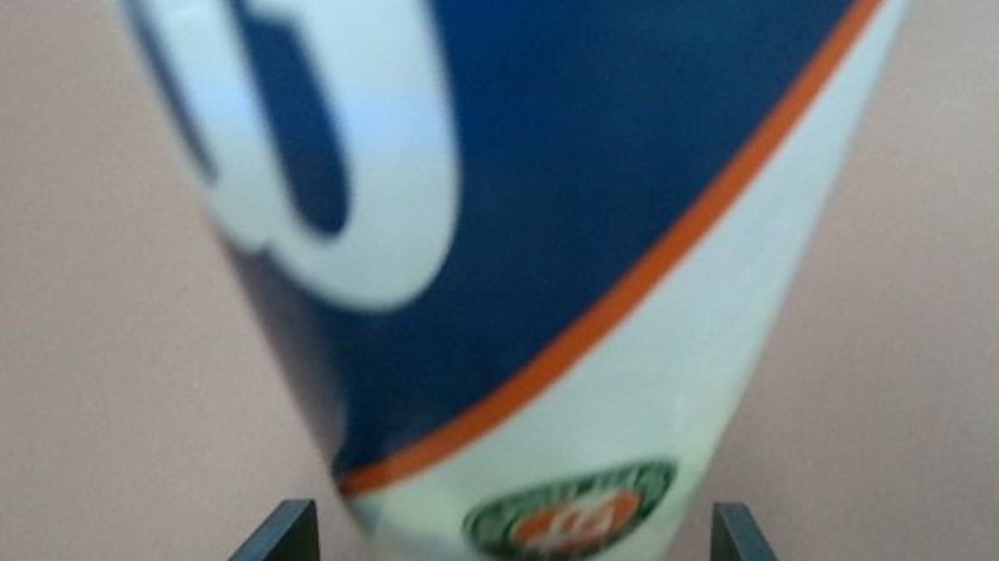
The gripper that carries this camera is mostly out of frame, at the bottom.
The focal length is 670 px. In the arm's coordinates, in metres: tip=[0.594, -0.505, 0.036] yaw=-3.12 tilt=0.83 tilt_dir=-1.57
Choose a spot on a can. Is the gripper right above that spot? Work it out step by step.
Can: at (569, 264)
Where the gripper would land: (514, 540)
Offset right in the picture ≈ 0.011 m
Offset up in the picture ≈ -0.010 m (measured in the arm's xy plane; from this camera angle, the point appears above the landing spot)
Picture right, in the arm's axes = (cos(yaw), sin(yaw)) = (cos(-3.12), sin(-3.12)) = (-1.000, -0.022)
Picture up, in the arm's axes = (-sin(yaw), cos(yaw)) = (0.022, -1.000)
Move = offset right × picture right + offset up × picture up = 0.011 × (-1.000, -0.022) + (-0.010) × (0.022, -1.000) = (-0.011, 0.010) m
New position = tip + move = (0.594, -0.505) + (-0.011, 0.010) = (0.583, -0.495) m
Length of the move = √((-0.011)² + 0.010²) = 0.015 m
Lined up (within 0.02 m)? 0.015 < 0.02, so yes
